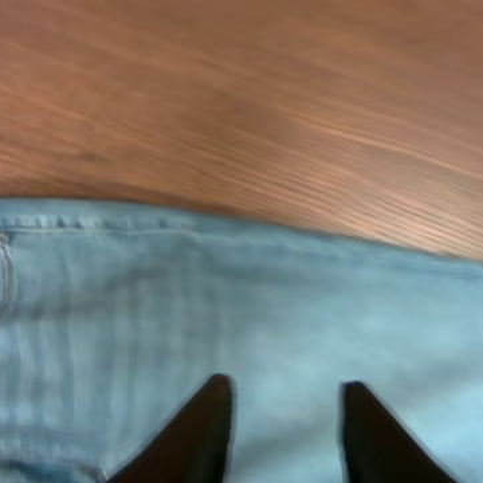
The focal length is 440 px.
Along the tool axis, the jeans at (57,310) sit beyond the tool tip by 0.203 metres.
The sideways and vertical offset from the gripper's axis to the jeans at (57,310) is 0.178 metres to the left and 0.120 metres down.
